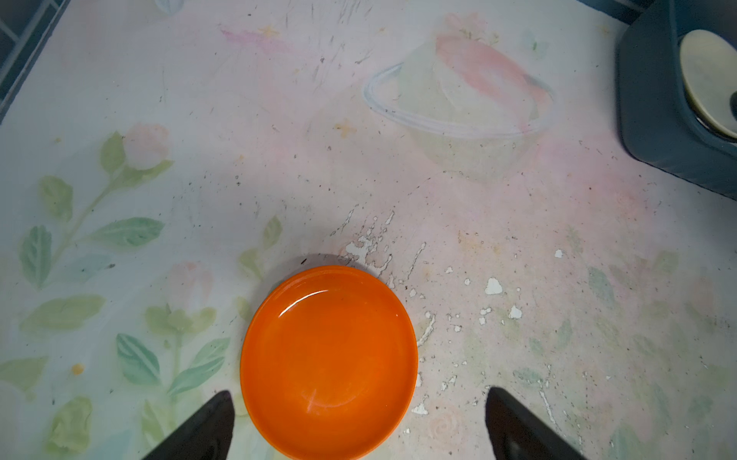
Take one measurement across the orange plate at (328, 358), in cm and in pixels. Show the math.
Real size ≈ 15.0 cm
Edge pixels: (241, 363), (417, 363)
Size in pixels = 417 − 241 = 176 px
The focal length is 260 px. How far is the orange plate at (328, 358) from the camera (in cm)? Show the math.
Distance from the camera = focal length × real size ÷ size in pixels = 260 × 15.0 ÷ 176 = 22.2 cm
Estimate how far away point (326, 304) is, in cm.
23.8
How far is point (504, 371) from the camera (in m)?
0.267
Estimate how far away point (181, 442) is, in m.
0.069
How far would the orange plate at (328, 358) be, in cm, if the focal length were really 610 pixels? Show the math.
Distance from the camera = focal length × real size ÷ size in pixels = 610 × 15.0 ÷ 176 = 52.0 cm
